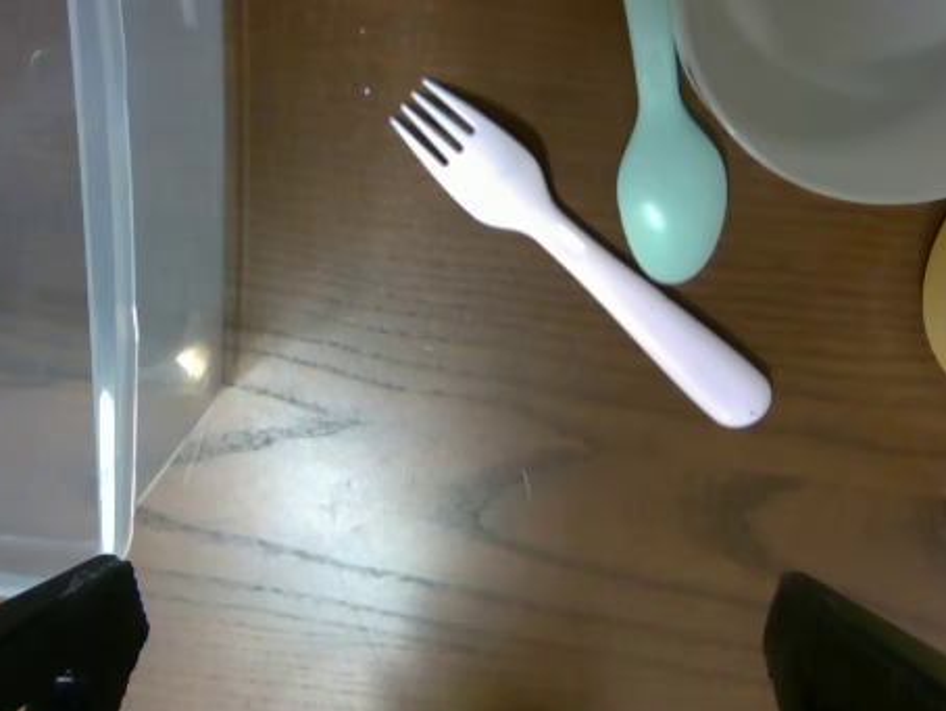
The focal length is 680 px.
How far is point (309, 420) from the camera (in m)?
0.249
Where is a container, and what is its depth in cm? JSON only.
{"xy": [7, 157], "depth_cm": 22.2}
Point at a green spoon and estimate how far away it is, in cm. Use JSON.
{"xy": [669, 178], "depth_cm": 20.7}
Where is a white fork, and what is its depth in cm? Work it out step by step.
Position in the image: (484, 169)
Edge pixels: (417, 105), (751, 422)
Size in the image = sqrt((751 - 417)**2 + (422 - 105)**2) = 460 px
Actual size ~ 15.4 cm
Depth = focal length * actual size / size in the image = 680 * 15.4 / 460 = 22.8 cm
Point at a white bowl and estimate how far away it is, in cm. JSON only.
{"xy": [901, 124], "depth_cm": 19.5}
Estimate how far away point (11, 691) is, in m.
0.070
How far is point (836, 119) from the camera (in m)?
0.208
